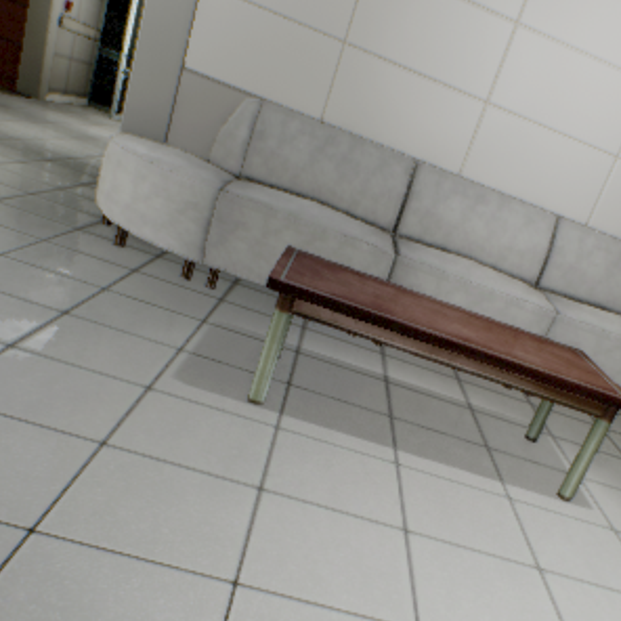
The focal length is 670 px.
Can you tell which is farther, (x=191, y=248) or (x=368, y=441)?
(x=191, y=248)

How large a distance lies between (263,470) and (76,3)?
10.8 metres

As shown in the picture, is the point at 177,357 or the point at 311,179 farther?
the point at 311,179

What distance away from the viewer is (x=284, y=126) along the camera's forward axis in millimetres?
4638

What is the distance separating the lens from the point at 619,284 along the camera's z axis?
4612 mm

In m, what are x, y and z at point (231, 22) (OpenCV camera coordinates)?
(-0.45, -1.76, 4.70)

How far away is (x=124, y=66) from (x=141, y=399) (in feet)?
33.7

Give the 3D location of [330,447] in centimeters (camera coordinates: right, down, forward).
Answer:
(9, 55, 259)

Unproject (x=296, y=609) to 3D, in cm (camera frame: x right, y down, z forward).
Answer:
(-3, 76, 162)

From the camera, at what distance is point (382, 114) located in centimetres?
475

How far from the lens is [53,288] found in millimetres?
3361

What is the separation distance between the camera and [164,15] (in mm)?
4701

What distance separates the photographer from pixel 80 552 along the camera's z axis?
162cm

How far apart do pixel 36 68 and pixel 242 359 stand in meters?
8.97

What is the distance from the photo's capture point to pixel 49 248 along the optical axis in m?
3.95

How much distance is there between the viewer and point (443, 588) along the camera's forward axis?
73.9 inches

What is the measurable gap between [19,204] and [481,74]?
3084mm

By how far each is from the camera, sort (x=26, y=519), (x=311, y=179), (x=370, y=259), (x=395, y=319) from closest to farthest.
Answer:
1. (x=26, y=519)
2. (x=395, y=319)
3. (x=370, y=259)
4. (x=311, y=179)

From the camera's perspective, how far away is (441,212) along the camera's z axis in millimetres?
4612

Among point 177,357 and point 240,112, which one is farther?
point 240,112

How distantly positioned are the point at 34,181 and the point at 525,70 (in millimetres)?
3597

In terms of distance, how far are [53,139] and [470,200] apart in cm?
492

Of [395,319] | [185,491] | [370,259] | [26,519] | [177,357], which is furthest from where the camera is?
[370,259]
